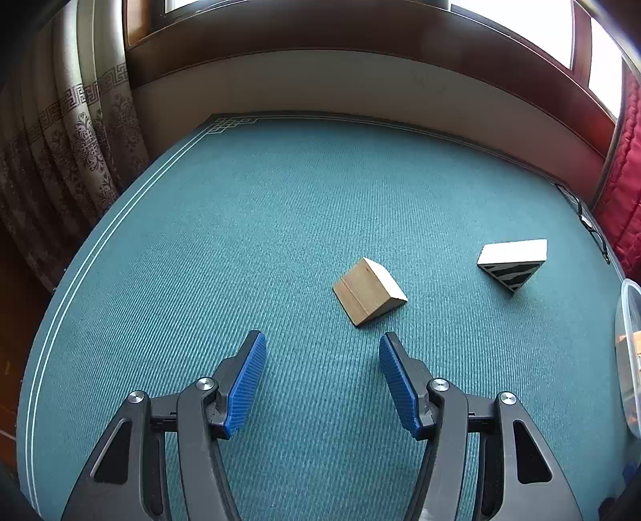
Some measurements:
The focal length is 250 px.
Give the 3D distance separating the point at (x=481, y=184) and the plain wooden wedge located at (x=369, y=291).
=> 0.234 m
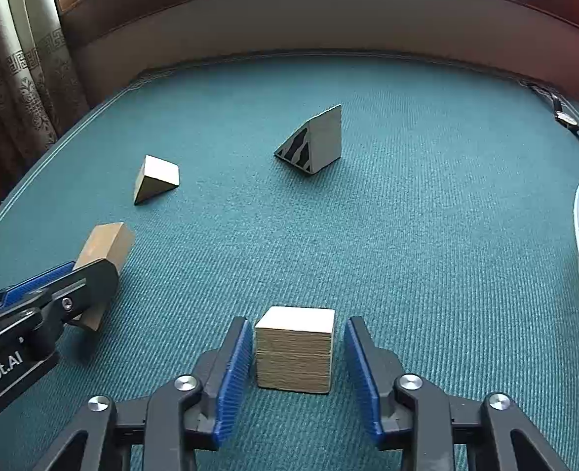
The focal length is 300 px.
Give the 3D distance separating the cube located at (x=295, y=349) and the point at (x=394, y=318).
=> 0.049 m
